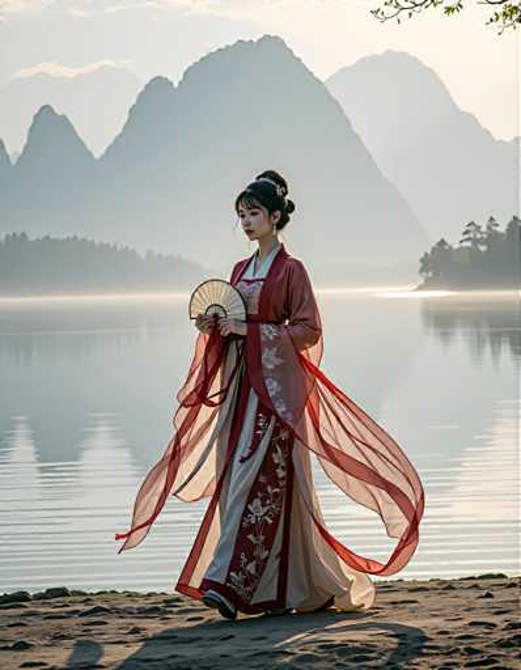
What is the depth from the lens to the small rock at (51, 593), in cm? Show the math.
Opposite edges: (32, 596), (69, 591)
Real span parallel to the image plane ≈ 12.1 cm
Apparent span = √((69 − 32)² + (596 − 591)²) = 37 px
Focal length ≈ 2030 px
Distance from the camera = focal length × real span ÷ apparent span = 2030 × 12.1 ÷ 37 = 663.9 cm
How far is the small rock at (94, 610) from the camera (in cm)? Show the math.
Opposite edges: (79, 612), (109, 608)
Real span parallel to the image plane ≈ 8.7 cm
Apparent span = √((109 − 79)² + (612 − 608)²) = 30 px
Distance from the camera = focal length × real span ÷ apparent span = 2030 × 8.7 ÷ 30 = 588.7 cm
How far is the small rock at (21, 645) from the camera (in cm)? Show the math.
Opposite edges: (11, 645), (32, 645)
Real span parallel to the image plane ≈ 5.4 cm
Apparent span = 32 − 11 = 21 px
Distance from the camera = focal length × real span ÷ apparent span = 2030 × 5.4 ÷ 21 = 522.0 cm
